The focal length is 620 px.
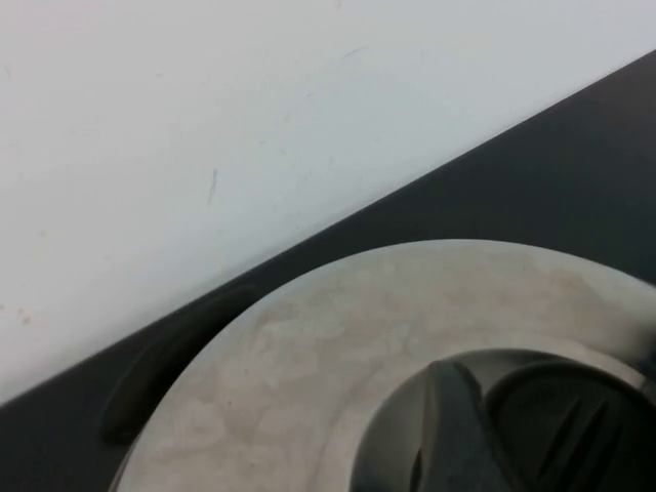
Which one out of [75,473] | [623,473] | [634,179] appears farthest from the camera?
[634,179]

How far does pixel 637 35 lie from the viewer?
68.6 centimetres

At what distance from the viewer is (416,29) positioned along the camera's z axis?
481 millimetres

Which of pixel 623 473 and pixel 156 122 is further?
pixel 156 122

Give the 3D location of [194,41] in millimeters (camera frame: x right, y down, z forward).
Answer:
(-79, -133, 380)

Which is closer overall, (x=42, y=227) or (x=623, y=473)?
(x=623, y=473)

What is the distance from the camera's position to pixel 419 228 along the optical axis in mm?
532

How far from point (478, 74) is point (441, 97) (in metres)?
0.04

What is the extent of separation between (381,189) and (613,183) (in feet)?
0.71

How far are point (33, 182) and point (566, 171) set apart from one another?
460mm

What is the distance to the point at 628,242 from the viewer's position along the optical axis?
0.52 metres

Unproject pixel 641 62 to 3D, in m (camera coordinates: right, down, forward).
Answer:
(0.389, -0.243, 0.770)

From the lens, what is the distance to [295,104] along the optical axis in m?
0.45

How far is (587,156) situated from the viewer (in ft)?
2.01

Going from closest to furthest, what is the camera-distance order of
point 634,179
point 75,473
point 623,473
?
point 623,473, point 75,473, point 634,179

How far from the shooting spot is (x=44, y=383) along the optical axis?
1.411 feet

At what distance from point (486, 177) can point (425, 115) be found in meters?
0.09

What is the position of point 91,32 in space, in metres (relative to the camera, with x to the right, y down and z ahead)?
(-0.127, -0.124, 0.342)

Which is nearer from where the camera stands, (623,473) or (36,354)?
(623,473)

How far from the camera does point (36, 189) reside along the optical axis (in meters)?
0.37

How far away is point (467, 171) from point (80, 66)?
1.210 feet

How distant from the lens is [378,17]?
45.5 cm

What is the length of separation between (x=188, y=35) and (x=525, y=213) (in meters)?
0.32
